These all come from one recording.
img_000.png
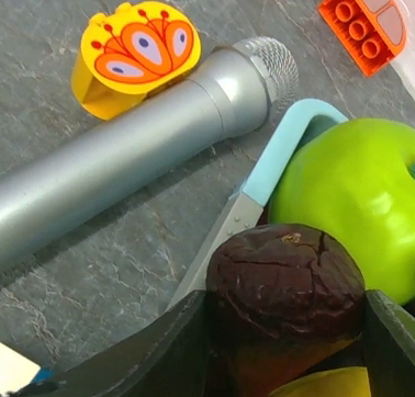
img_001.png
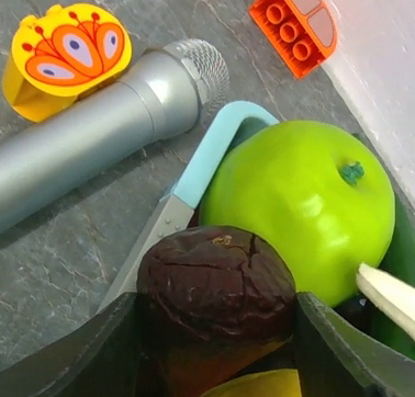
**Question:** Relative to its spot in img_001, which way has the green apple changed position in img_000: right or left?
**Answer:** right

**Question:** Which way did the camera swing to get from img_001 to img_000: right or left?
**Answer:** left

